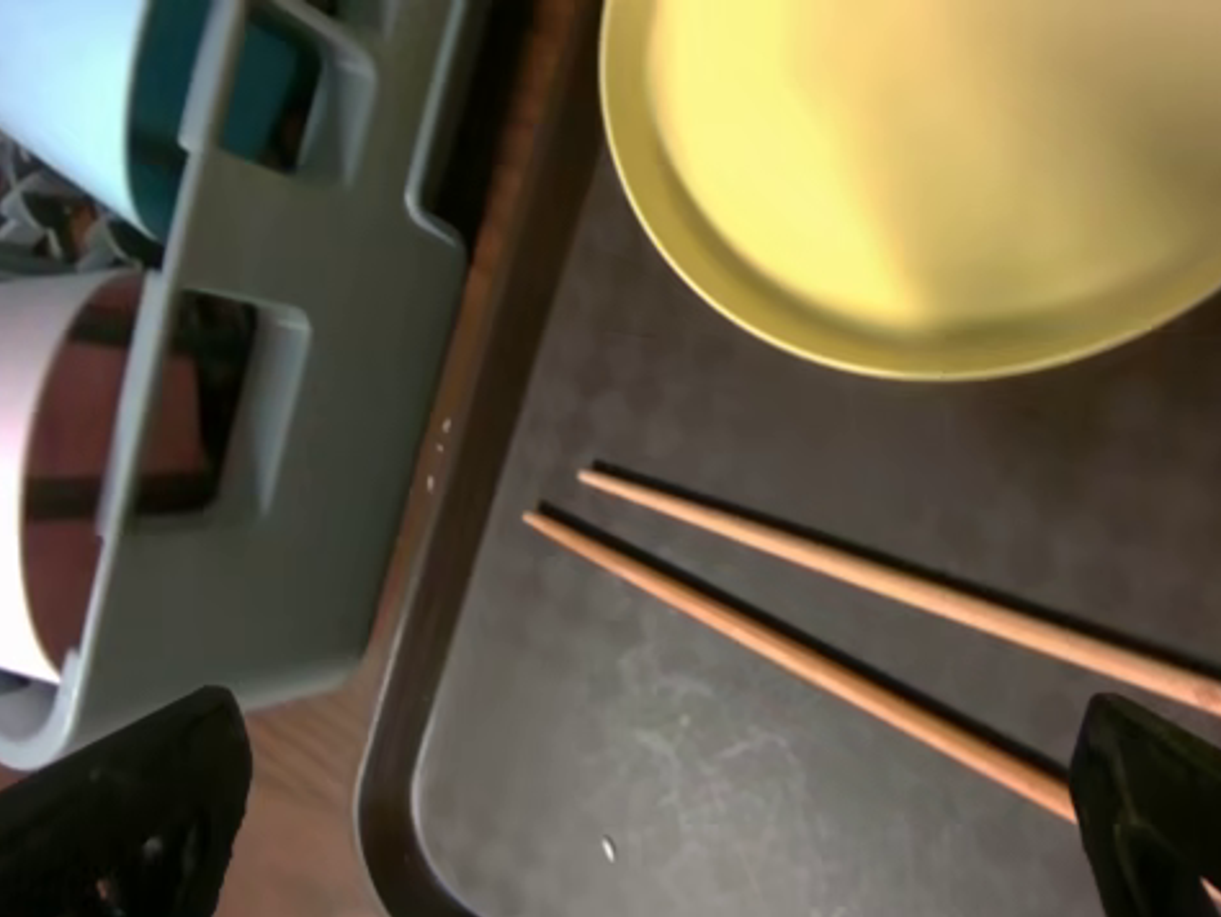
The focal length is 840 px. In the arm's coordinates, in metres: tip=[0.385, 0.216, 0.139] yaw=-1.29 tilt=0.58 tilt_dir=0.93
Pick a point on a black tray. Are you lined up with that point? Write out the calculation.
Black tray: pixel (1209, 488)
Going straight down, the gripper lands at: (845, 599)
Error right in the image ~ 0.085 m
Error up in the image ~ 0.032 m
Image right, in the arm's axes = (cos(yaw), sin(yaw)) = (cos(-1.29), sin(-1.29)) = (0.277, -0.961)
Image up, in the arm's axes = (-sin(yaw), cos(yaw)) = (0.961, 0.277)
Move = error right * image right + error up * image up = 0.085 * (0.277, -0.961) + 0.032 * (0.961, 0.277) = (0.054, -0.073) m
Goal = tip + move = (0.385, 0.216) + (0.054, -0.073) = (0.439, 0.143) m
Length of the move = sqrt(0.054**2 + (-0.073)**2) = 0.091 m
Lined up (within 0.02 m)? 0.091 >= 0.02, so no
